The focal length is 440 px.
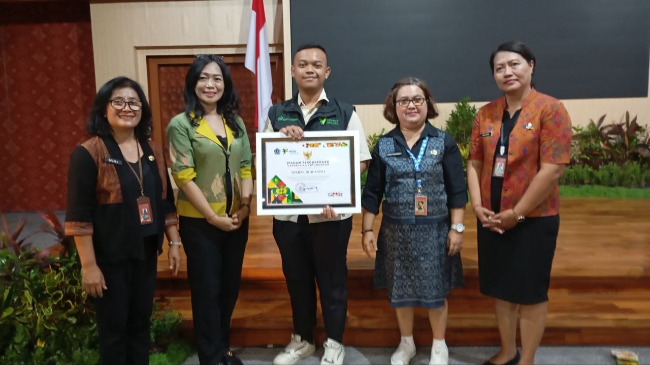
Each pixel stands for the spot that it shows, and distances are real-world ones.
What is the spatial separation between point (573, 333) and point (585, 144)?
11.9 ft

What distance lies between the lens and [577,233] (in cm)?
343

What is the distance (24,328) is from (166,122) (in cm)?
374

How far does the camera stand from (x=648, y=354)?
2.27 meters

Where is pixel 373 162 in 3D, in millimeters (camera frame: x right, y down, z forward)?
(227, -94, 2037)

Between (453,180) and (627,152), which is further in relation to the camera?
(627,152)

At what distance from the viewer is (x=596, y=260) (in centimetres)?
277

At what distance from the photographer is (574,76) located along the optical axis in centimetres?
519

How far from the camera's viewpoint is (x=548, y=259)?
187 cm

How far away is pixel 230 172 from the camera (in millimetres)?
1916

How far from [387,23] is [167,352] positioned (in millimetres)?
4215

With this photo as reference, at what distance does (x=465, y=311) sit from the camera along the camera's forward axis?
99.5 inches

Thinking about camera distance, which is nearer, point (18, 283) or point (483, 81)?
point (18, 283)

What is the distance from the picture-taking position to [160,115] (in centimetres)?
533

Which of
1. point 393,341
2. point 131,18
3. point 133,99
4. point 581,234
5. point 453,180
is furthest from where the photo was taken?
point 131,18

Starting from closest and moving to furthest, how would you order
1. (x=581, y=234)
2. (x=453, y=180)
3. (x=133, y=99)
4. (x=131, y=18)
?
(x=133, y=99), (x=453, y=180), (x=581, y=234), (x=131, y=18)

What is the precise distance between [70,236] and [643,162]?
5.78m

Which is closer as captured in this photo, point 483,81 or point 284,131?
point 284,131

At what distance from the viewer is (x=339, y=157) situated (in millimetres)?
1911

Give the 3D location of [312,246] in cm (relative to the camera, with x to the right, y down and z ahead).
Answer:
(-6, 30, 204)

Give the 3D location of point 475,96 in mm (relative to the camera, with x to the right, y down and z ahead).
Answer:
(1807, -1037, 5242)

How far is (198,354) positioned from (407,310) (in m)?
0.98

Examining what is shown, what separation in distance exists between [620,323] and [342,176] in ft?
5.78
